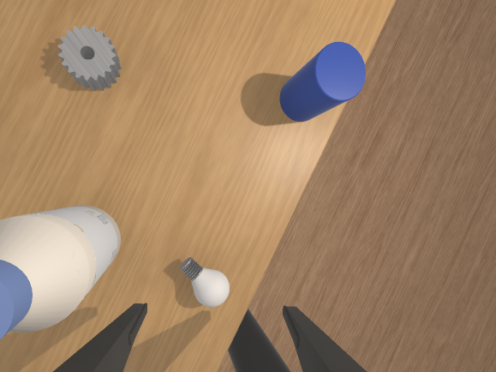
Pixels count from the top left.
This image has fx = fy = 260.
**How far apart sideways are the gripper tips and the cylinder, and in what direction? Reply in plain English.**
The left/right gap between the gripper fingers and the cylinder measures 0.077 m right.

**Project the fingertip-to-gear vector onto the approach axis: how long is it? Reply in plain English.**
The gripper's remaining advance to be level with the gear is 0.046 m.

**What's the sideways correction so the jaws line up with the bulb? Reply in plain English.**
To be in line with the bulb, the fingertips should slide 0.007 m left.

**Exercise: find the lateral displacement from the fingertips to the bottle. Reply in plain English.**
The off-center distance of the bottle from the gripper centerline is 0.075 m left.

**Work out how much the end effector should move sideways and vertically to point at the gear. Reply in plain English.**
To point right at the gear, I need to shift 0.094 m left and 0.179 m up.

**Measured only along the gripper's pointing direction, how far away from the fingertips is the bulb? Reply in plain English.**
The gripper's remaining advance to be level with the bulb is 0.032 m.

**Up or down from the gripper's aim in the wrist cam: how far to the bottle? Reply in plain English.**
For the arm to point straight at the bottle, its up/down shift in the gripper's own frame is 0.055 m up.

